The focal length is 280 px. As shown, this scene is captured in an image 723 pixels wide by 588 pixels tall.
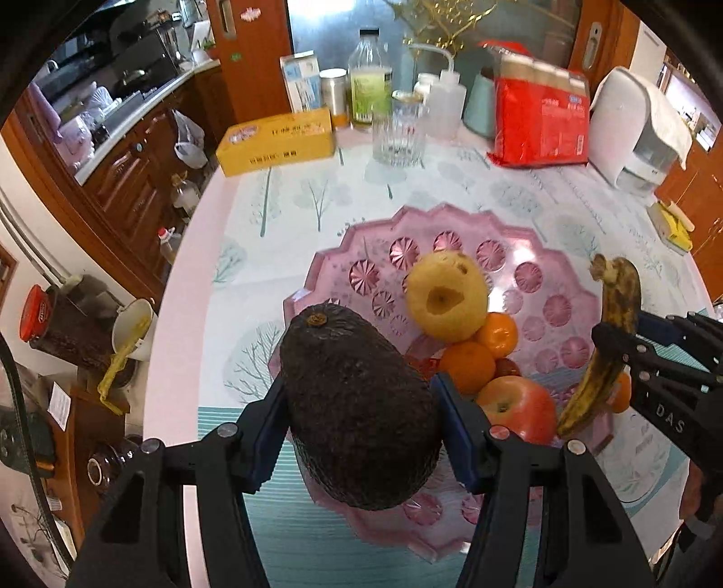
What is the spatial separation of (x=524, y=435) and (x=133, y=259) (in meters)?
1.259

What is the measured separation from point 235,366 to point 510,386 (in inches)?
9.20

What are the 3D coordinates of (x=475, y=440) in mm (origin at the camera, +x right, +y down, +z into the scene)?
(34, 39, 70)

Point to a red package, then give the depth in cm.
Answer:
[539,118], 30.0 cm

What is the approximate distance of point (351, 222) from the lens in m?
0.318

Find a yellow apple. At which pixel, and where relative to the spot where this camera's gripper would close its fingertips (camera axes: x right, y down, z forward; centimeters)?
[445, 299], offset (6.4, -4.0, 7.1)

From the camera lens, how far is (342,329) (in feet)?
0.323

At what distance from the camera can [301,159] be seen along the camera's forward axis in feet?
1.241

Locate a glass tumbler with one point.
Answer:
(400, 136)

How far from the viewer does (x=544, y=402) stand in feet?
0.488

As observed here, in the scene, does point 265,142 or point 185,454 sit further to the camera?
point 265,142

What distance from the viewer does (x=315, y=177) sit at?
0.363 m

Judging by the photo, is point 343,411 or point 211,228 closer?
point 343,411

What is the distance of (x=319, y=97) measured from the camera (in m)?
0.389

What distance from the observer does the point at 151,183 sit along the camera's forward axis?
0.967m

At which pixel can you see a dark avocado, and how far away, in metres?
[357, 402], 0.080 metres

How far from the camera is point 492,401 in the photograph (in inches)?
6.54

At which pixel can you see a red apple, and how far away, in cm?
(520, 406), 15.0 cm

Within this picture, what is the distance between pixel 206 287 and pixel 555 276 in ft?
1.190

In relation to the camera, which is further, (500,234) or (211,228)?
(211,228)

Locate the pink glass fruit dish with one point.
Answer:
(457, 236)

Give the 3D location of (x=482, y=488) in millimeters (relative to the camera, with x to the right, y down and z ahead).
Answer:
(34, 51, 60)

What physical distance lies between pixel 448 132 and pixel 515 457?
502mm
